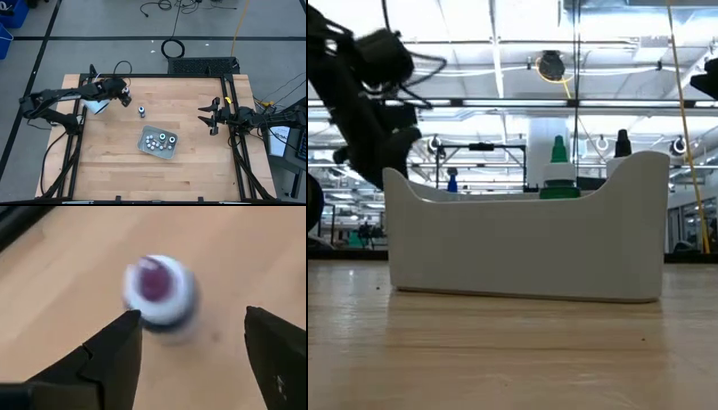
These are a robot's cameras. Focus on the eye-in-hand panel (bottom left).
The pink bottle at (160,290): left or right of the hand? left
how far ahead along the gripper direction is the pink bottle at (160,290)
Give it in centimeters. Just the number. 2.9
